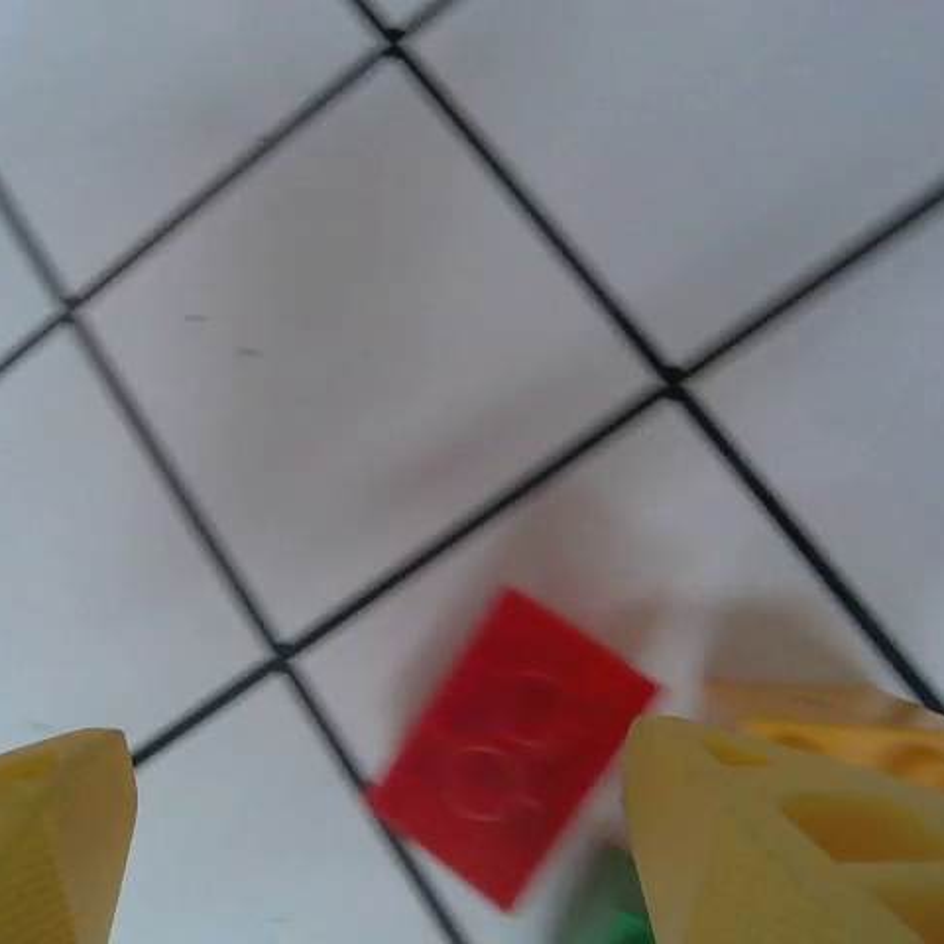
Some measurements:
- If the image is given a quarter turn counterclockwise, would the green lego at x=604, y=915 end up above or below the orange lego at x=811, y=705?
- Below.
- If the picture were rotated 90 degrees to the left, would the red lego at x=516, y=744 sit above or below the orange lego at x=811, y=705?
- Below.
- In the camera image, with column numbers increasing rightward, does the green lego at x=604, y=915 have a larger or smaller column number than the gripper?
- Larger.
